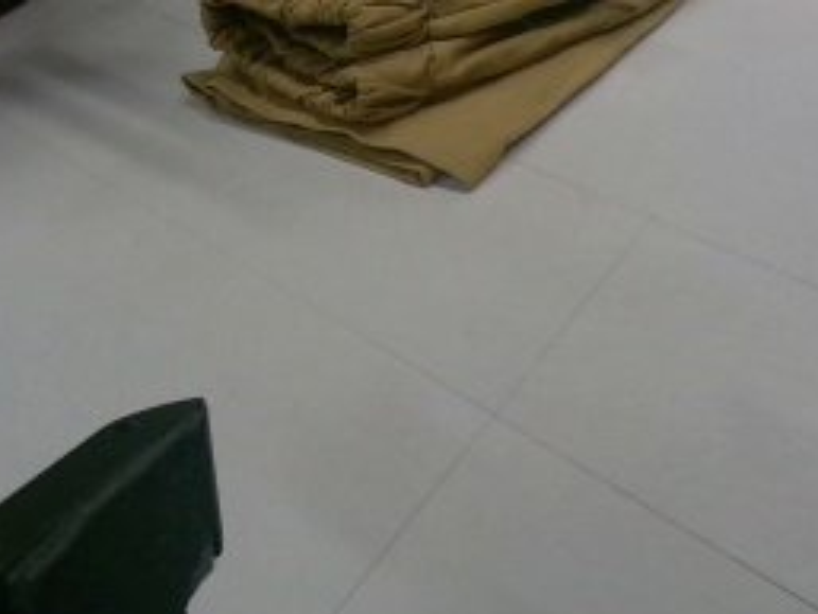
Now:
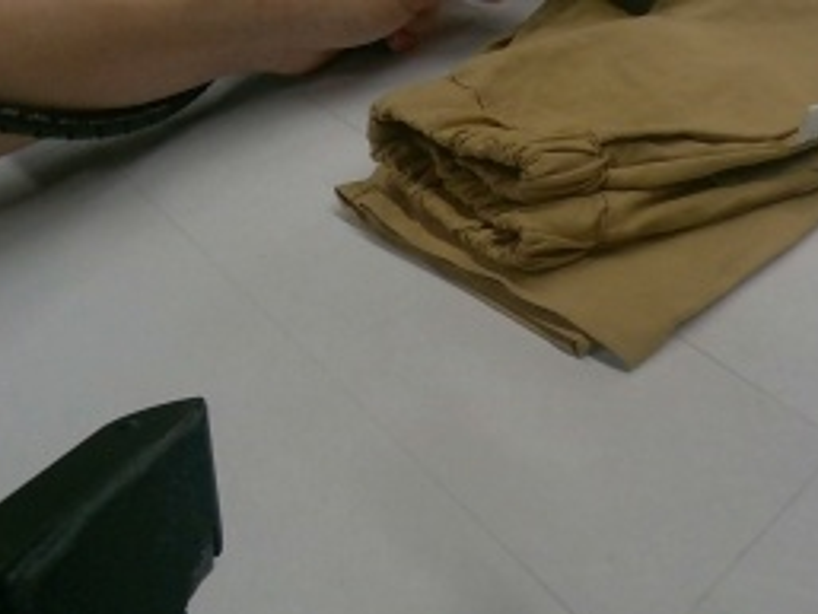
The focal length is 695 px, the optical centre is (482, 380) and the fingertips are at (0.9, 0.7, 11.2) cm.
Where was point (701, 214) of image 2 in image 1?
[519, 55]
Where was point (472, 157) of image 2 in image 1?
[303, 26]
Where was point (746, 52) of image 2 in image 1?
out of view
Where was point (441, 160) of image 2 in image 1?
[277, 39]
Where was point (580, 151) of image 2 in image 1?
[400, 4]
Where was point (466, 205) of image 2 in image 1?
[306, 75]
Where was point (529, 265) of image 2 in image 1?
[370, 116]
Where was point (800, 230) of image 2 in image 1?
[607, 60]
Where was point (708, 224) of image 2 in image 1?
[527, 65]
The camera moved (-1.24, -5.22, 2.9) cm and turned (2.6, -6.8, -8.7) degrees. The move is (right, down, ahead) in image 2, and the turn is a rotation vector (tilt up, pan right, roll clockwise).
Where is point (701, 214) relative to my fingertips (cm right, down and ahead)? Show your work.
Same point in image 1: (519, 55)
Lens distortion: small
Without the rotation = (519, 55) rotated by (-2.6, 6.8, 8.7) degrees = (647, 103)
Shift in y = 103 − 214 = -111 px
Pixels from centre = 103 − 380 = -277 px
Depth = (focal length × move down − pixels from centre × move ahead) / shift = (695 × (-5.22) − (-277) × 2.9) / (-111) = (-3627.9 − (-803.3)) / (-111) = -2824.6 / (-111) = 25.4 cm
Right of the camera = (x − centre x) × depth / focal length = (701 − 482) × 25.4 / 695 = 8.0 cm
Down from the camera = (y − centre y) × depth / focal length = (214 − 380) × 25.4 / 695 = -6.1 cm
Offset = (right, down, depth) − fingertips = (8.0, -6.1, 25.4) − (0.9, 0.7, 11.2) = (7.1, -6.8, 14.2) cm
Between the fingers? no
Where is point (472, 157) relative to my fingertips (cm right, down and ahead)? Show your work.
Same point in image 1: (303, 26)
Lens distortion: small
Without the rotation = (303, 26) rotated by (-2.6, 6.8, 8.7) degrees = (442, 55)
Shift in y = 55 − 157 = -102 px
Pixels from centre = 55 − 380 = -325 px
Depth = (focal length × move down − pixels from centre × move ahead) / shift = (695 × (-5.22) − (-325) × 2.9) / (-102) = (-3627.9 − (-942.5)) / (-102) = -2685.4 / (-102) = 26.3 cm
Right of the camera = (x − centre x) × depth / focal length = (472 − 482) × 26.3 / 695 = -0.4 cm
Down from the camera = (y − centre y) × depth / focal length = (157 − 380) × 26.3 / 695 = -8.4 cm
Offset = (right, down, depth) − fingertips = (-0.4, -8.4, 26.3) − (0.9, 0.7, 11.2) = (-1.3, -9.1, 15.1) cm
Between the fingers? no
